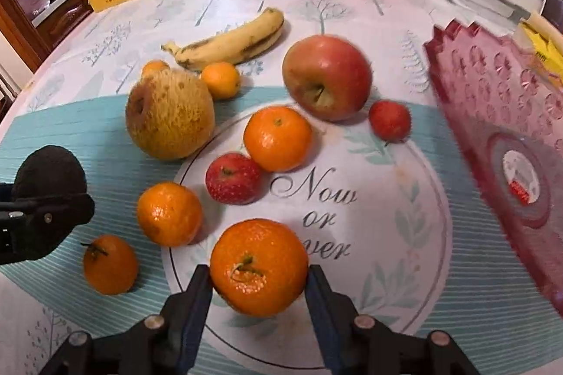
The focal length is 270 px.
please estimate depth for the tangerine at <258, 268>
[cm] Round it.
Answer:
11
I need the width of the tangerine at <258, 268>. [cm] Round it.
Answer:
4
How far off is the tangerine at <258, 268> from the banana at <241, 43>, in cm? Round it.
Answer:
21
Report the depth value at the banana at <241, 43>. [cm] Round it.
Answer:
22
